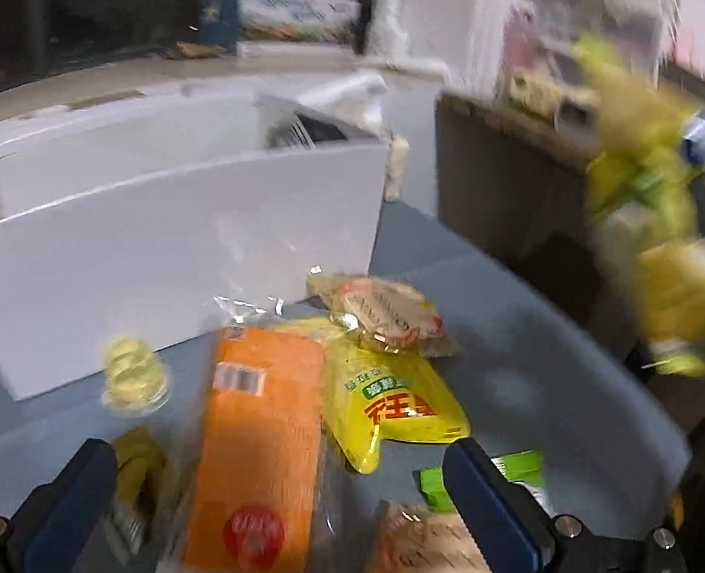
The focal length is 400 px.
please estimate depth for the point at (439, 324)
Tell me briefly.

That's 26.6 cm.

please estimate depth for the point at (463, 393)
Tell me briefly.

That's 25.7 cm.

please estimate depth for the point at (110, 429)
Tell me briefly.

That's 18.4 cm.

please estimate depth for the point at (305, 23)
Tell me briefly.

That's 73.5 cm.

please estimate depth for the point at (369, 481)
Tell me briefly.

That's 19.5 cm.

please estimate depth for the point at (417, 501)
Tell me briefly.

That's 18.9 cm.

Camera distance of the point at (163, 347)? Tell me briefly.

Estimated at 23.7 cm.

